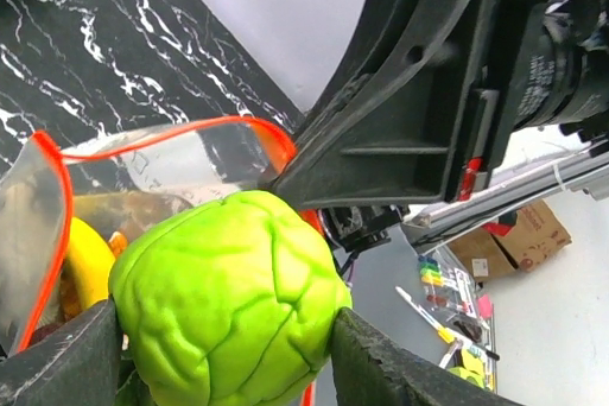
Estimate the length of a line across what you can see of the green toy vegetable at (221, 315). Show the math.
Real span: about 5.8 cm
Edge pixels: (134, 359), (333, 260)
Span in pixels = sqrt((333 - 134)^2 + (359 - 260)^2) = 222 px
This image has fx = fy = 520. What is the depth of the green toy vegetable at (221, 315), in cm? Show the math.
Distance from the camera = focal length * real span / span in pixels = 520 * 5.8 / 222 = 13.6 cm
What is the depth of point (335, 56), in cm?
75.7
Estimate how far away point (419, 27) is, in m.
0.20
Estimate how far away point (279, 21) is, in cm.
74.6
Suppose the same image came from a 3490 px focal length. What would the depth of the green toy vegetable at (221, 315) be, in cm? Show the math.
Distance from the camera = focal length * real span / span in pixels = 3490 * 5.8 / 222 = 91.2 cm
